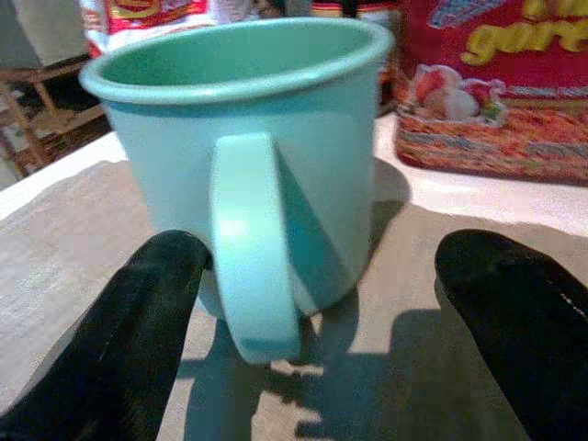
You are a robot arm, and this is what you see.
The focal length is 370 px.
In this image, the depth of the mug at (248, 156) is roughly 7.4 cm.
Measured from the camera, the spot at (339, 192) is 9.9 cm away.
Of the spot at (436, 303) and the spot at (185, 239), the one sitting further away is the spot at (436, 303).
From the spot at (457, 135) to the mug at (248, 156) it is 12.9 cm.
